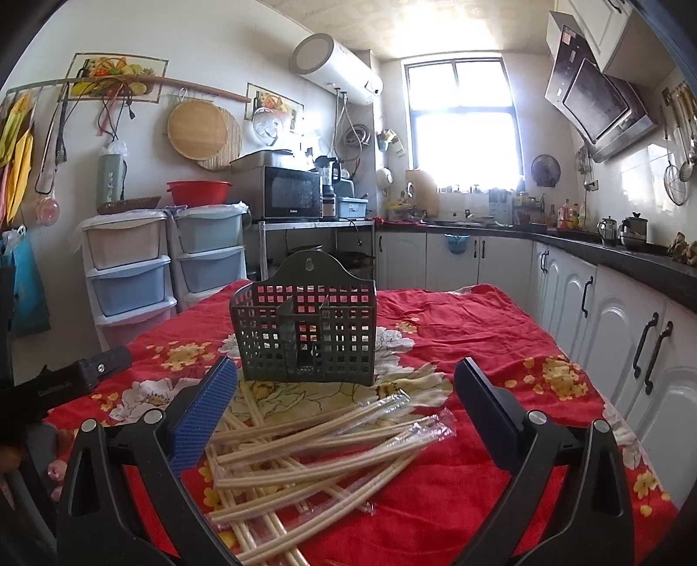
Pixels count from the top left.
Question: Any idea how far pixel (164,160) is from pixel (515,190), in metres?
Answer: I get 2.555 m.

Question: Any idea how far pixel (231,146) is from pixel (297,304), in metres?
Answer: I get 1.372 m.

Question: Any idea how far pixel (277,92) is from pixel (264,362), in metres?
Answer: I get 1.954 m.

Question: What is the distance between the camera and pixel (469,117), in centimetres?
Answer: The camera is 207.6 cm from pixel (469,117).

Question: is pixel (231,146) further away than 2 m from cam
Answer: no

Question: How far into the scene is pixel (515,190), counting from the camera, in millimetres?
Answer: Looks like 1890 mm.

